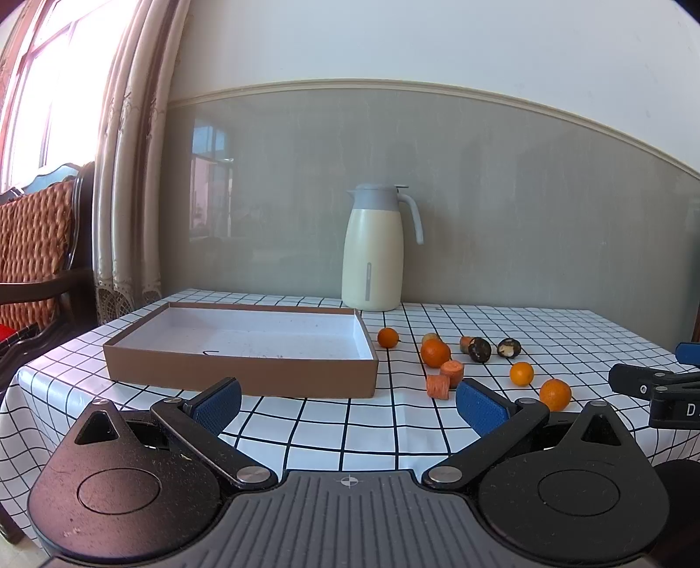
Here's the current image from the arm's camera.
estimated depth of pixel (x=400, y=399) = 35.3 centimetres
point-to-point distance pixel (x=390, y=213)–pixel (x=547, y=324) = 43.4 centimetres
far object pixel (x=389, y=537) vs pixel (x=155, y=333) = pixel (x=155, y=333)
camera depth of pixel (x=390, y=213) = 66.8 centimetres
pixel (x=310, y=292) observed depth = 82.4 centimetres
